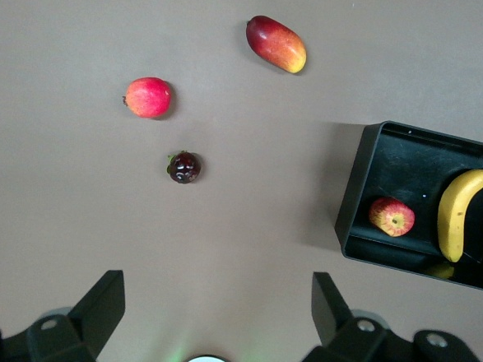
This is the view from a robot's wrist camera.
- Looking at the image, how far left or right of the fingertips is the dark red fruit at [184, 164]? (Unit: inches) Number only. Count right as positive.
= -4
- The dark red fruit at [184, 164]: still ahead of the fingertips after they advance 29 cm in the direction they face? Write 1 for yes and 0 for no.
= 1
